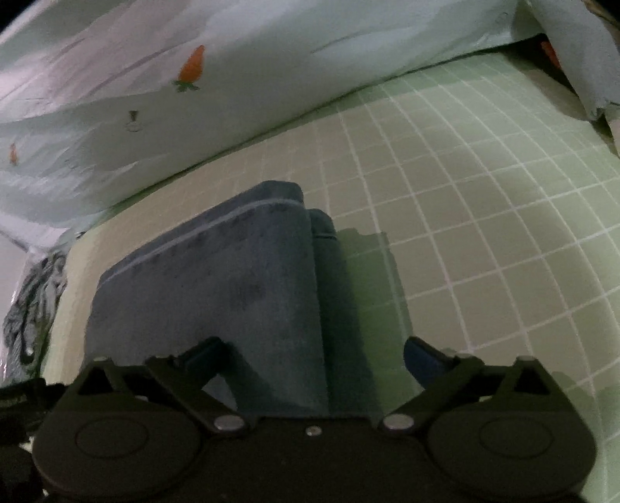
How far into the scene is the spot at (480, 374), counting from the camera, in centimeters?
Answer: 7.5
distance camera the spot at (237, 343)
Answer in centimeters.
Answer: 13.1
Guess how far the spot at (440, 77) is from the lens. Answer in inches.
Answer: 13.5
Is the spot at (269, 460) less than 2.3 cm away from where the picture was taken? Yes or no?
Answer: No.
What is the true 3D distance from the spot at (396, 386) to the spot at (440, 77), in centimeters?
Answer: 42.9
